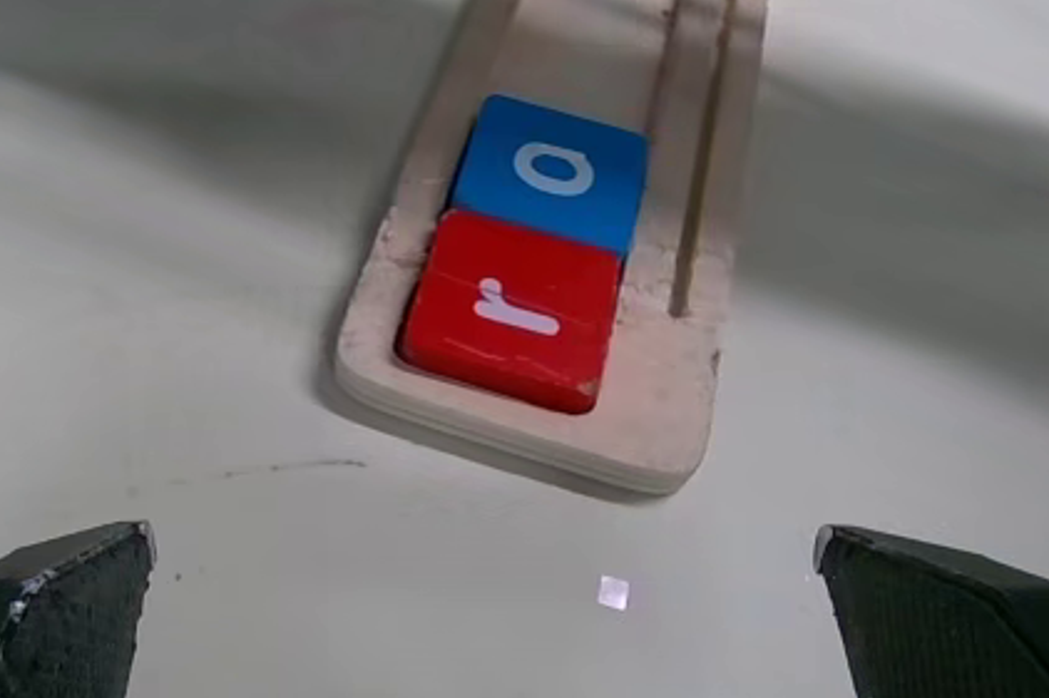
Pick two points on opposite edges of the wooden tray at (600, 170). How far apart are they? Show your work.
Physical size ≈ 6.5 cm
Edge pixels: (416, 118), (737, 209)
Size in pixels = √((737 - 416)² + (209 - 118)²) = 334 px
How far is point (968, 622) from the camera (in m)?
0.077
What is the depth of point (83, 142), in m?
0.181
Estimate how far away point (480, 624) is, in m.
0.144
